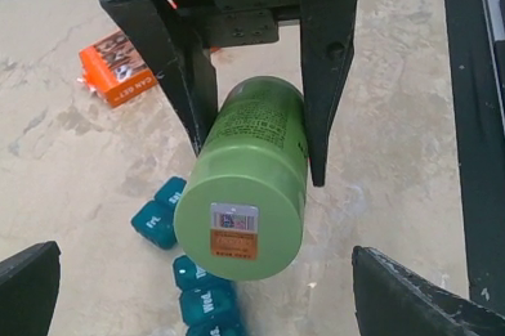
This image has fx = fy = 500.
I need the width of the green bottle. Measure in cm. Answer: 4.4cm
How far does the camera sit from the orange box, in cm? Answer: 55.2cm
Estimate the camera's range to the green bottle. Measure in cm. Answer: 18.6cm
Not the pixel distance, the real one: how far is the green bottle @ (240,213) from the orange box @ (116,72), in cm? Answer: 41.0cm
